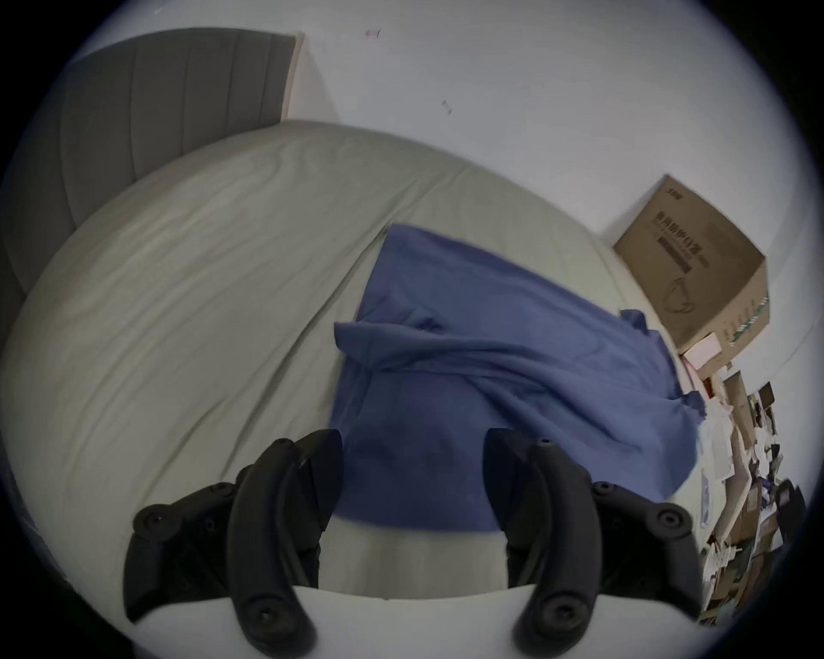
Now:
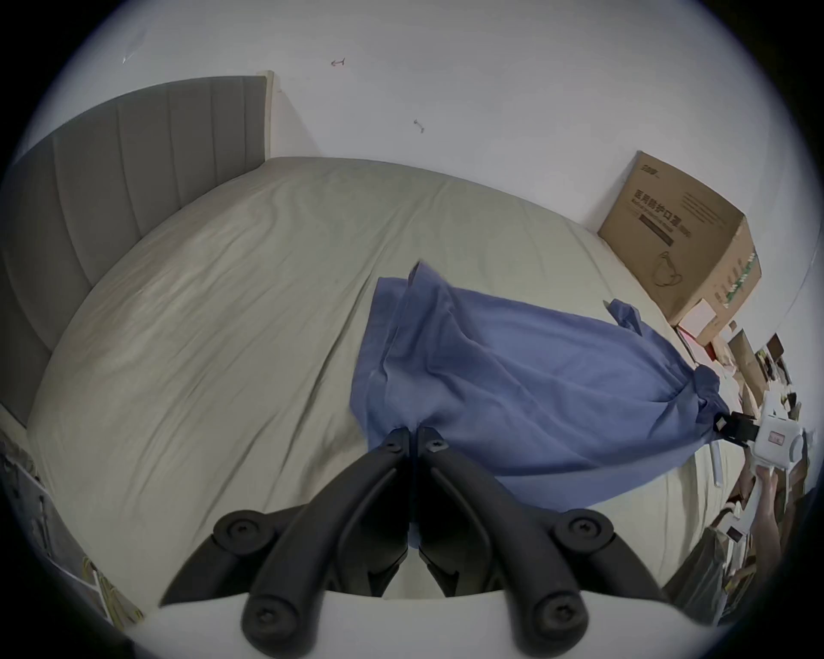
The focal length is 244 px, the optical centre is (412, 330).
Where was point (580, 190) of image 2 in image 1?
[601, 200]
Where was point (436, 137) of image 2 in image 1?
[462, 121]
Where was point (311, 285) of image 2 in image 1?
[303, 239]
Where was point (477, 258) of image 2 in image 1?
[497, 242]
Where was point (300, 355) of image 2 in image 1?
[272, 319]
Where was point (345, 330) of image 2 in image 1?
[335, 295]
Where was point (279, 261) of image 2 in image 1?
[271, 211]
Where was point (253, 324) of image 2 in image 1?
[224, 275]
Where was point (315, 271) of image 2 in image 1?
[311, 225]
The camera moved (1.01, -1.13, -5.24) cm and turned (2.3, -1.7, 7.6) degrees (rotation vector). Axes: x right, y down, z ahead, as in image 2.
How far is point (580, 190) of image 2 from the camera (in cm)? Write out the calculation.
Match in image 1: (601, 200)
Lens distortion: too large to triangulate
Depth: about 77.4 cm
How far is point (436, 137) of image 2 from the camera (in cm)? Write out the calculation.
Match in image 1: (462, 121)
Lens distortion: too large to triangulate
Depth: about 70.0 cm
